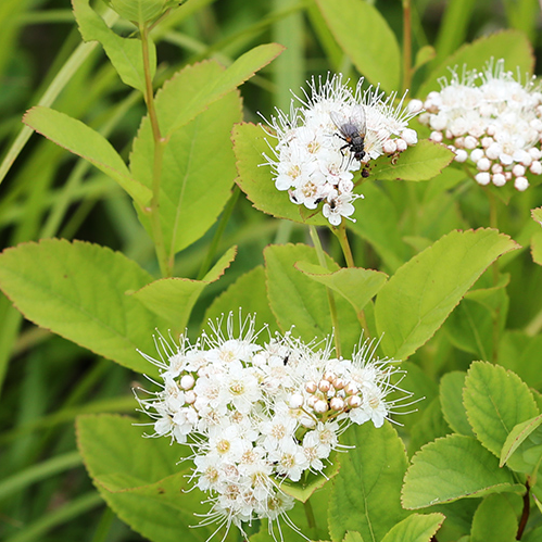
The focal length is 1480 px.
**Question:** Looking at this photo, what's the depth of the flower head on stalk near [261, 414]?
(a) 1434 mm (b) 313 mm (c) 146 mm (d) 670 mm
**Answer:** (b) 313 mm

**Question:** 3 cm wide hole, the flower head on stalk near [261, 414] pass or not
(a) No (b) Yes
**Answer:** (a) No

